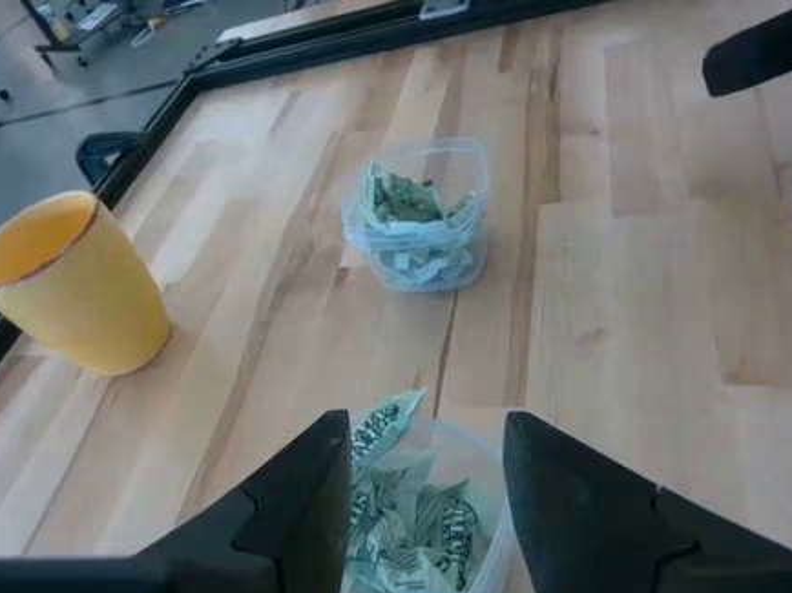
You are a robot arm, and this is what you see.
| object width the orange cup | 8 cm |
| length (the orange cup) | 12 cm |
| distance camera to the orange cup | 33 cm |
